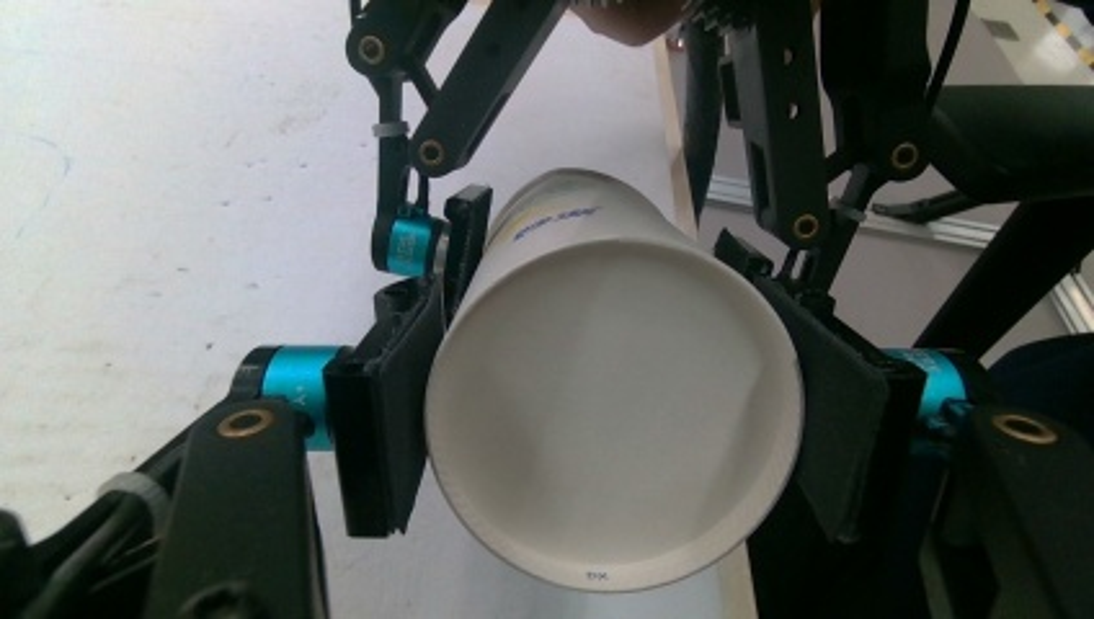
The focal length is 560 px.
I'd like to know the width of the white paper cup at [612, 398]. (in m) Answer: 0.052 meters
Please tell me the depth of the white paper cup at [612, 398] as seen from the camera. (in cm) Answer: 7.9 centimeters
